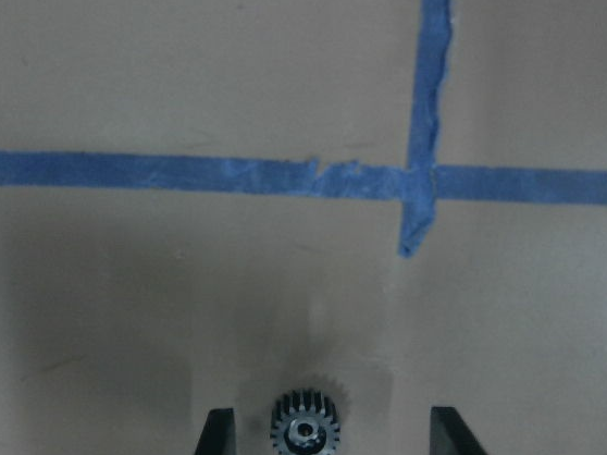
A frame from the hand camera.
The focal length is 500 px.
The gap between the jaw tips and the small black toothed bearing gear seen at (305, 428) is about 0.8 centimetres.
